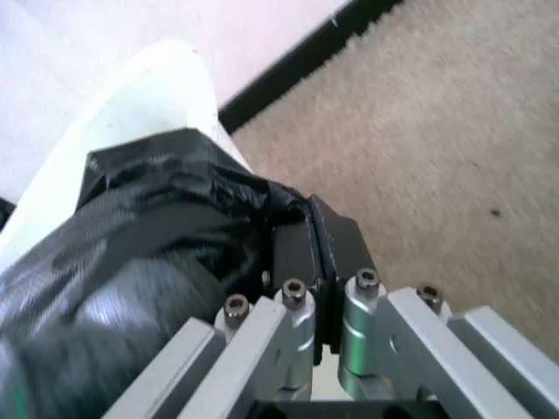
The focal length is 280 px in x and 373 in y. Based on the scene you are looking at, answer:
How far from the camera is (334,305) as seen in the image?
9.5 centimetres

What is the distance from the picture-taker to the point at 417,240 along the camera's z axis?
0.316 meters

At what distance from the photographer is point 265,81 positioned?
0.525 metres

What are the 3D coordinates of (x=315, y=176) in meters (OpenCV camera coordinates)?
(0.059, -0.039, 0.432)

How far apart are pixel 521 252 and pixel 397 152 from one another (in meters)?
0.156

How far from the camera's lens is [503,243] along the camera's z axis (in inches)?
10.66

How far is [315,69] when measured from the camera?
0.510 m

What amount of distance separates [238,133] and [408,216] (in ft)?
1.182

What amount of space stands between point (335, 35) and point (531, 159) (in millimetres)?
312

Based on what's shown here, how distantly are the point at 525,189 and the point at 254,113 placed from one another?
0.427 meters

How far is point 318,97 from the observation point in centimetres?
48.7

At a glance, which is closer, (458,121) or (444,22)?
(458,121)

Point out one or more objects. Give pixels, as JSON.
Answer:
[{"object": "bag", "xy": [157, 236]}, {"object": "bin", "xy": [140, 96]}]

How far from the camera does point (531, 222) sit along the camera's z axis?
10.42 inches

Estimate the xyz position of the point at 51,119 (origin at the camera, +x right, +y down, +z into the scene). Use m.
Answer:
(-0.432, -0.131, 0.536)

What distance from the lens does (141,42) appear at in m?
0.465

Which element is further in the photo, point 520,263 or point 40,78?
point 40,78

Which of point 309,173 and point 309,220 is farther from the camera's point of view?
point 309,173
